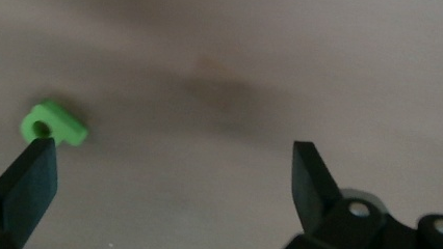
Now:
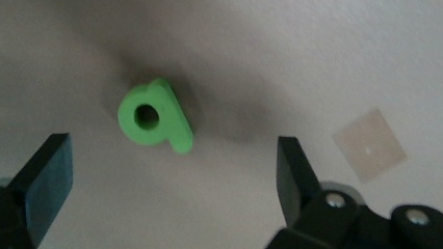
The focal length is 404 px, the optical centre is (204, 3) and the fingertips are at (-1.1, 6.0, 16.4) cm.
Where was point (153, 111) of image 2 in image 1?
[50, 124]
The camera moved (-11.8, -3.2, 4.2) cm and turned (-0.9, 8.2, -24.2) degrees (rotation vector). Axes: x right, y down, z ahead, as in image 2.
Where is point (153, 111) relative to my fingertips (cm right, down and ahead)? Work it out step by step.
Match in image 1: (50, 124)
Lens distortion: small
With the camera's turn undone = (50, 124) rotated by (0.9, -8.2, 24.2) degrees = (-57, 35)
Parallax in x = -57 - 153 = -210 px
Pixels from centre = -57 - 204 = -261 px
Depth = (focal length × move right - pixels from centre × move ahead) / parallax = (404 × (-11.8) - (-261) × 4.2) / (-210) = (-4767.2 - (-1096.2)) / (-210) = -3671 / (-210) = 17.5 cm
Right of the camera = (x - centre x) × depth / focal length = (153 - 204) × 17.5 / 404 = -2.2 cm
Down from the camera = (y - centre y) × depth / focal length = (111 - 3) × 17.5 / 404 = 4.7 cm
Offset = (right, down, depth) - fingertips = (-2.2, 4.7, 17.5) - (-1.1, 6.0, 16.4) = (-1.1, -1.3, 1.1) cm
Would closing now pinch that exact spot? maybe
